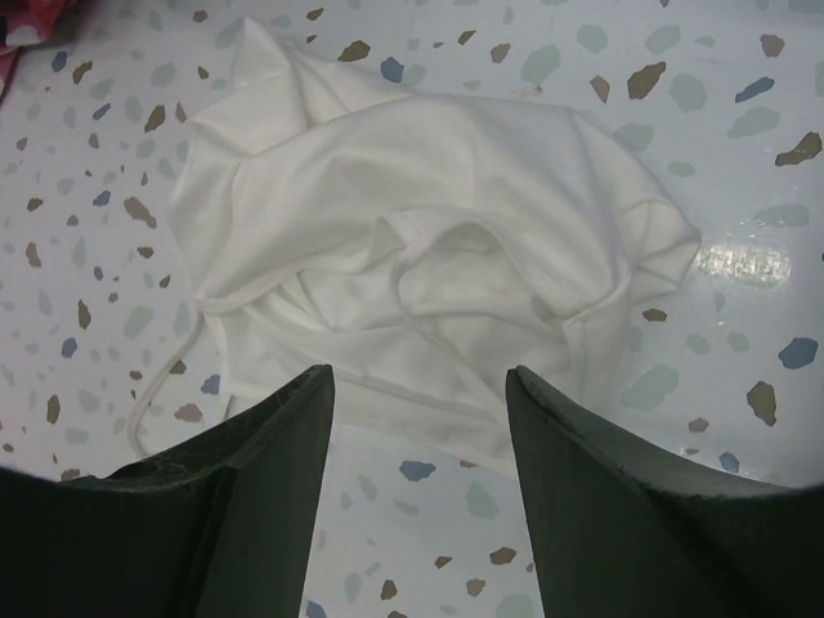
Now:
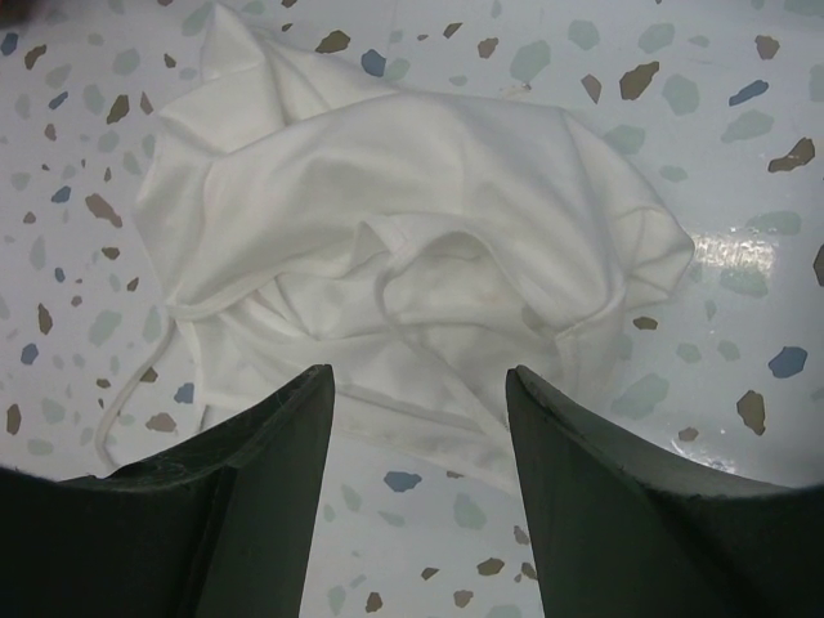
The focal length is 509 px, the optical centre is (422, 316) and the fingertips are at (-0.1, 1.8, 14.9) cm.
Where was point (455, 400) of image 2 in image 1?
[468, 390]
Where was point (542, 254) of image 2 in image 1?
[550, 244]
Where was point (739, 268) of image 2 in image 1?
[748, 260]
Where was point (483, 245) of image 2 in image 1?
[493, 236]
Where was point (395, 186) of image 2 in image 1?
[410, 182]
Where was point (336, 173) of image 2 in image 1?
[354, 171]
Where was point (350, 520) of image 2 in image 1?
[366, 509]
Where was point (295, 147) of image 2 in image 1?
[316, 147]
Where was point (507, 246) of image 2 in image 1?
[516, 237]
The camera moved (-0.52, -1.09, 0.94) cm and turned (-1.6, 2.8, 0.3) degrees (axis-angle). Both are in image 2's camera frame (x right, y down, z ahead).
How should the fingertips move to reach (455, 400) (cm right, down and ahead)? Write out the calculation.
In image 1: (468, 390)
Lens distortion: small
Without the rotation = (468, 390) rotated by (1.6, -2.8, -0.3) degrees = (443, 375)
Shift in y = 375 - 400 = -25 px
Pixels from centre = 375 - 316 = 59 px
Depth = (focal length * move down - pixels from centre * move ahead) / shift = (509 * (-1.09) - 59 * 0.94) / (-25) = (-554.81 - 55.46) / (-25) = -610.27 / (-25) = 24.4 cm
Right of the camera = (x - centre x) * depth / focal length = (455 - 422) * 24.4 / 509 = 1.6 cm
Down from the camera = (y - centre y) * depth / focal length = (400 - 316) * 24.4 / 509 = 4.0 cm
From the fingertips = (right, down, depth) - fingertips = (1.6, 4.0, 24.4) - (-0.1, 1.8, 14.9) = (1.7, 2.2, 9.5) cm
Would closing now pinch that exact spot? no
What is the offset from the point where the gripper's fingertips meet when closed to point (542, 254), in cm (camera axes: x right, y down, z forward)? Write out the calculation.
In image 1: (550, 244)
Lens distortion: small
Without the rotation = (550, 244) rotated by (1.6, -2.8, -0.3) degrees = (524, 230)
Shift in y = 230 - 254 = -24 px
Pixels from centre = 230 - 316 = -86 px
Depth = (focal length * move down - pixels from centre * move ahead) / shift = (509 * (-1.09) - (-86) * 0.94) / (-24) = (-554.81 - (-80.84)) / (-24) = -473.97 / (-24) = 19.7 cm
Right of the camera = (x - centre x) * depth / focal length = (542 - 422) * 19.7 / 509 = 4.6 cm
Down from the camera = (y - centre y) * depth / focal length = (254 - 316) * 19.7 / 509 = -2.4 cm
From the fingertips = (right, down, depth) - fingertips = (4.6, -2.4, 19.7) - (-0.1, 1.8, 14.9) = (4.7, -4.2, 4.8) cm
Would closing now pinch that exact spot? no
